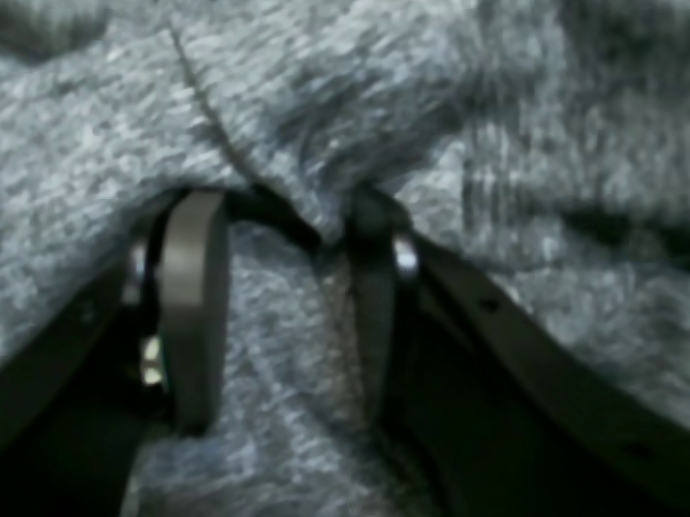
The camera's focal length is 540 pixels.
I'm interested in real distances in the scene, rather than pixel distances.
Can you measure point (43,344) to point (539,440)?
6.4 centimetres
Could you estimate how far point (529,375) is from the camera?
6.9 centimetres
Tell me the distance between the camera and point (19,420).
5.8 centimetres
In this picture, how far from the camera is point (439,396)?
8.7 centimetres
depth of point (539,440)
6.5 centimetres
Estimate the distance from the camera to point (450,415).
8.4 centimetres
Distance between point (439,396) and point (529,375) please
2.1 centimetres
